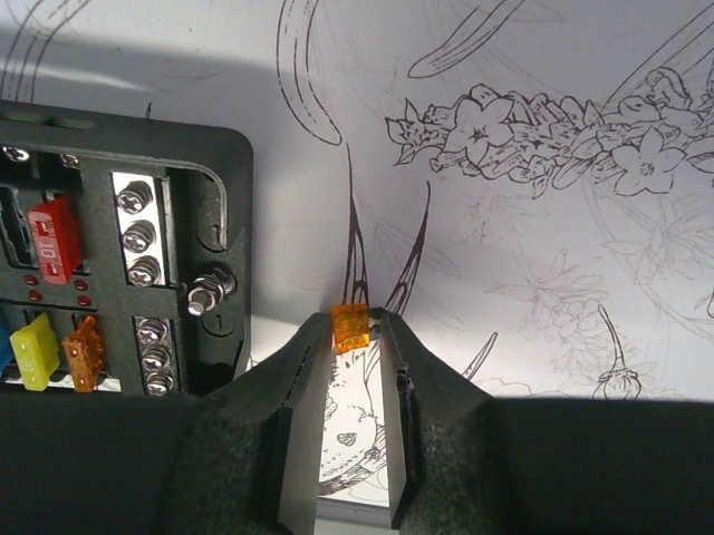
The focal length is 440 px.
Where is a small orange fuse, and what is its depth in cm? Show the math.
Pixel: (83, 344)
Edges: (68, 360), (103, 350)
Size in pixels = √((103 − 68)² + (360 − 350)²) = 36 px
Real size ≈ 1.0 cm
Distance from the camera = focal length × real size / size in pixels = 440 × 1.0 / 36 = 12.2 cm
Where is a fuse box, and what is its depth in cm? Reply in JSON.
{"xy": [125, 211], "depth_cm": 10.1}
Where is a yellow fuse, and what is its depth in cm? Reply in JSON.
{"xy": [36, 348], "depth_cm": 11.4}
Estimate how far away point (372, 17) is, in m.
0.106
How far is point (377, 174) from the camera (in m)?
0.126
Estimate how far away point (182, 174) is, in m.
0.108
